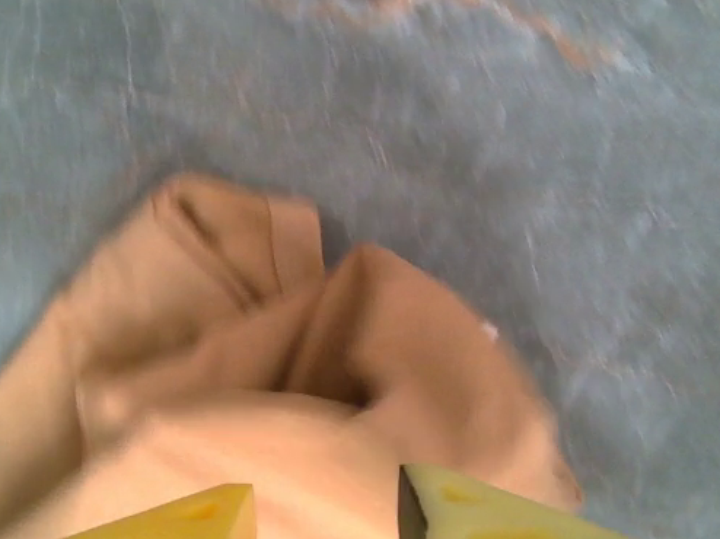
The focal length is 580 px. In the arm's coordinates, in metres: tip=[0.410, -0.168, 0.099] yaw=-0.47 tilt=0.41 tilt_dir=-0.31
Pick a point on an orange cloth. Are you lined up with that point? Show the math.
Orange cloth: pixel (203, 359)
Spot straight below the gripper: (219, 319)
Gap right in the picture ≈ -0.006 m
Gap up in the picture ≈ -0.008 m
Picture right, in the arm's axes = (cos(yaw), sin(yaw)) = (cos(-0.47), sin(-0.47)) = (0.892, -0.453)
Picture up, in the arm's axes = (-sin(yaw), cos(yaw)) = (0.453, 0.892)
Move = gap right * picture right + gap up * picture up = -0.006 * (0.892, -0.453) + (-0.008) * (0.453, 0.892) = (-0.009, -0.004) m
Target = tip + move = (0.410, -0.168) + (-0.009, -0.004) = (0.401, -0.172) m
Distance to move = sqrt((-0.009)^2 + (-0.004)^2) = 0.010 m
Lined up (within 0.02 m)? 0.010 < 0.02, so yes
